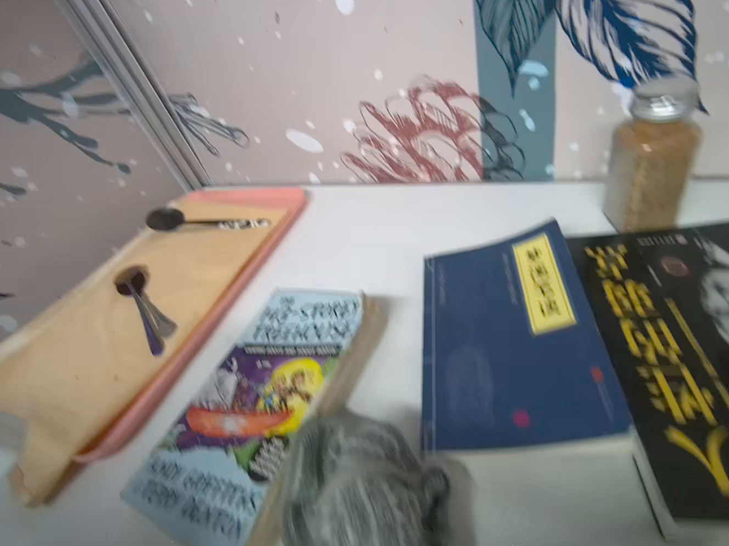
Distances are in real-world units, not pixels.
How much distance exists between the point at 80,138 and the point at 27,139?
0.231 ft

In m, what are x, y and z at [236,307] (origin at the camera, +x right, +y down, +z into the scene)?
(-0.140, 0.037, 0.416)

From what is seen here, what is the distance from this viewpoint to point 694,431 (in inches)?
7.67

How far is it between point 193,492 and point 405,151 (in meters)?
0.45

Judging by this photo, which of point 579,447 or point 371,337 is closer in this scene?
point 579,447

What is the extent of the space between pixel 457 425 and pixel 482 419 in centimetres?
1.7

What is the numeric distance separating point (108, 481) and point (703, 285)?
18.89 inches

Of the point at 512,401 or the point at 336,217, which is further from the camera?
the point at 336,217

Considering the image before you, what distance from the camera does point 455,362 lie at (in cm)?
27.2

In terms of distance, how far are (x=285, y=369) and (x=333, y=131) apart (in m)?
0.39

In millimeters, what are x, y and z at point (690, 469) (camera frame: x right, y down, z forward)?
(175, 98, 184)

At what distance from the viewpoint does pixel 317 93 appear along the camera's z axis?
1.787 feet

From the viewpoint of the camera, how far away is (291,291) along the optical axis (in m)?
0.37

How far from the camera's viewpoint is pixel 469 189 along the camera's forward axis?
0.49 m

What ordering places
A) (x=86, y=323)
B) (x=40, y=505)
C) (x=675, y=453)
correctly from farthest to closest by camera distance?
1. (x=86, y=323)
2. (x=40, y=505)
3. (x=675, y=453)

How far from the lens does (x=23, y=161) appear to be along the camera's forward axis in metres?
0.54

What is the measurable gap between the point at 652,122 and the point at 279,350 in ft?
1.13

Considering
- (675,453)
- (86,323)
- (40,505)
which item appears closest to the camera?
(675,453)

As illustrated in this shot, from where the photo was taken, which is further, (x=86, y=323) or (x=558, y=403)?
(x=86, y=323)

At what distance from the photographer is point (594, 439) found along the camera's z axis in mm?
207

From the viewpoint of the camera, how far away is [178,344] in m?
0.38

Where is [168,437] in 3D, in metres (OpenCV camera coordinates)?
(-0.150, 0.118, 0.287)

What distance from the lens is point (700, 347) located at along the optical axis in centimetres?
22.4
